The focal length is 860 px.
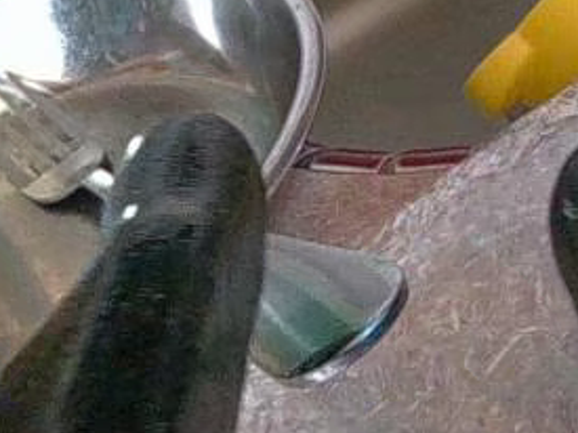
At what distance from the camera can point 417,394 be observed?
0.13 metres

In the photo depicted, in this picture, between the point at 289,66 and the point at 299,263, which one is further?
the point at 289,66

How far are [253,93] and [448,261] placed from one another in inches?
3.40

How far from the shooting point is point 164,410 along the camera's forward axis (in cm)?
6.3

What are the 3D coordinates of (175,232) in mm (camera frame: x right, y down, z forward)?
(-10, 1, 78)

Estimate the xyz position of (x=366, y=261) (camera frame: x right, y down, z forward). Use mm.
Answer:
(10, 5, 106)

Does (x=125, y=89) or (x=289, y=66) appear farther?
(x=125, y=89)

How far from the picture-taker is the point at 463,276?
0.14m

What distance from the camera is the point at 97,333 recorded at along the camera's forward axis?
0.07 metres

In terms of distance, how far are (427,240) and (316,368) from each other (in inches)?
2.23

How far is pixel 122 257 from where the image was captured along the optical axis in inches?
2.95

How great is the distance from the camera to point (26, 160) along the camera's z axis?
0.24 metres

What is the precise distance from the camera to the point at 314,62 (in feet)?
0.59

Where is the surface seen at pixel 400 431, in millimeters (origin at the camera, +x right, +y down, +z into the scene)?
(17, 31, 128)

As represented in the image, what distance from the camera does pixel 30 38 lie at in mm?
247

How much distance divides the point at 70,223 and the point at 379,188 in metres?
0.08

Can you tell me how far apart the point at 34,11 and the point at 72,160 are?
4.9cm

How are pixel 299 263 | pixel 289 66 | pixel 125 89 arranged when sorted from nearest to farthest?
pixel 299 263, pixel 289 66, pixel 125 89

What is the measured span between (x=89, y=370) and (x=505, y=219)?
0.329ft

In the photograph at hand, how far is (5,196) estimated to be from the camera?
230mm

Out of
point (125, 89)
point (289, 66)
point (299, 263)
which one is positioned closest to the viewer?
point (299, 263)

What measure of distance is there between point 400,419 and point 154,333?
0.07 metres
